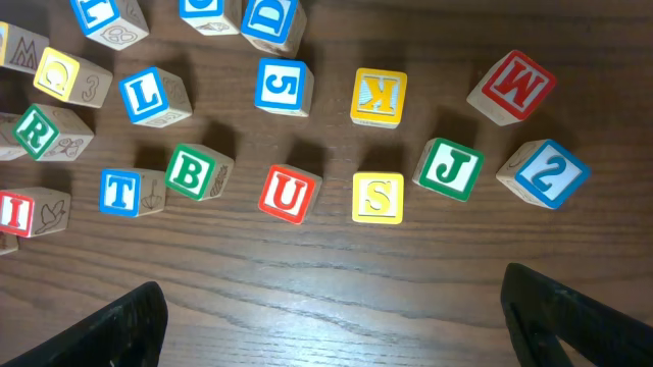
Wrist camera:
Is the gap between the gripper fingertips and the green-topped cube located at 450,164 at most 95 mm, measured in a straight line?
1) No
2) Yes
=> 1)
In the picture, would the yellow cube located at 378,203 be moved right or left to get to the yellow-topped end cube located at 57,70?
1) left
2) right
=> 1)
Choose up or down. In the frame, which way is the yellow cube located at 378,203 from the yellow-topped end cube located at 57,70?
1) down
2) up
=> 1)
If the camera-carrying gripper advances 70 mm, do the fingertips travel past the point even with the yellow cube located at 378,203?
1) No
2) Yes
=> 1)
